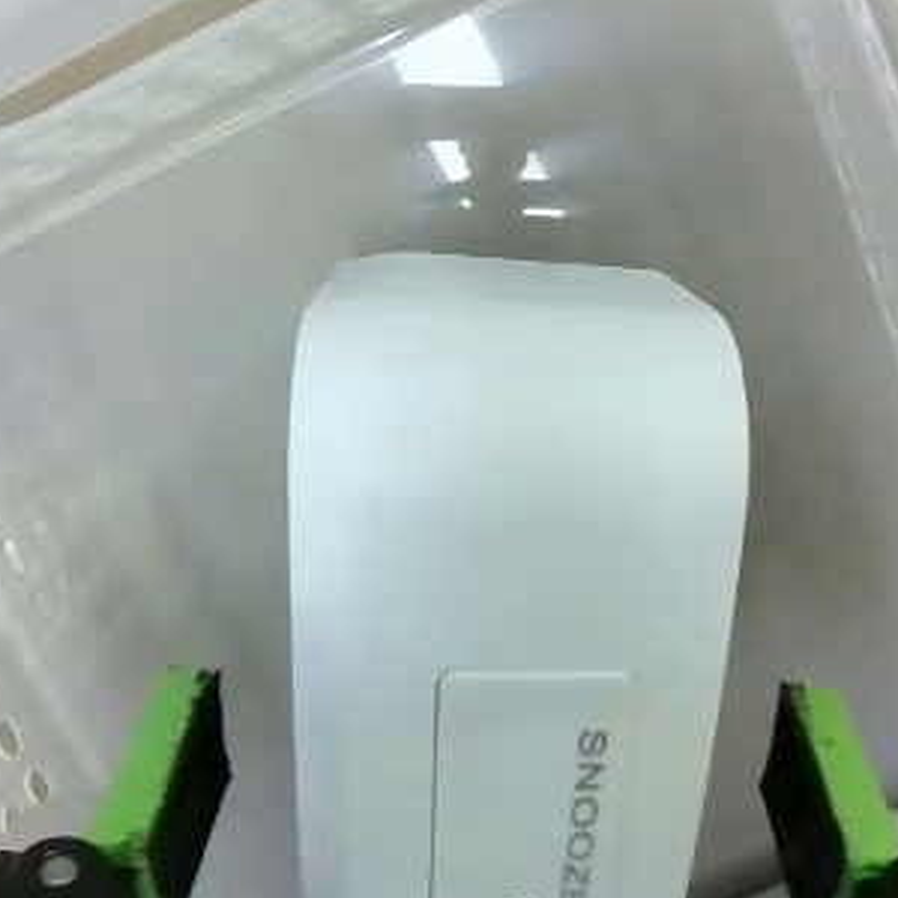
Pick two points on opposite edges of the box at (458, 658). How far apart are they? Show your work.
True size ~ 4.1 cm
Endpoints: (291, 658), (725, 658)
Size in pixels = 725 - 291 = 434 px
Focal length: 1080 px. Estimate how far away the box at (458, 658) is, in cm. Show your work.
Distance = focal length * true size / size in pixels = 1080 * 4.1 / 434 = 10.2 cm
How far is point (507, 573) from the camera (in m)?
0.10
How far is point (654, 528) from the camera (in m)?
0.10
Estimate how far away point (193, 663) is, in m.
0.20
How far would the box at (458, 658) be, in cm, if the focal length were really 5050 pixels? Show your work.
Distance = focal length * true size / size in pixels = 5050 * 4.1 / 434 = 47.7 cm
